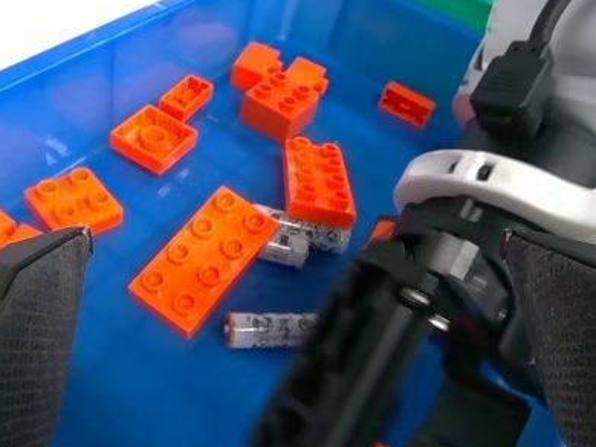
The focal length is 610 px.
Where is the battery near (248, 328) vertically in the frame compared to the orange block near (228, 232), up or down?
down
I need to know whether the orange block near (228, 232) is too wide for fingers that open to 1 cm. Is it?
yes
